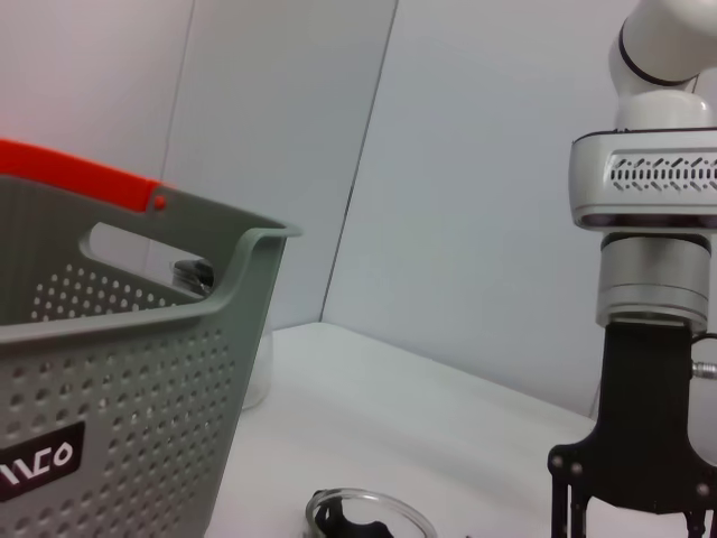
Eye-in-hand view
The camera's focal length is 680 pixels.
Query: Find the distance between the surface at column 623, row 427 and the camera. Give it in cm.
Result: 38.1
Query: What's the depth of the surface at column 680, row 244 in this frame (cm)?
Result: 39.0
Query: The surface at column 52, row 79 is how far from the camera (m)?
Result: 0.509
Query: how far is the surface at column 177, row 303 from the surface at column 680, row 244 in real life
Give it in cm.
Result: 30.5
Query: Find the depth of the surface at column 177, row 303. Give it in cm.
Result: 44.2
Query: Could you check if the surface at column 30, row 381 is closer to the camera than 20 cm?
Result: No
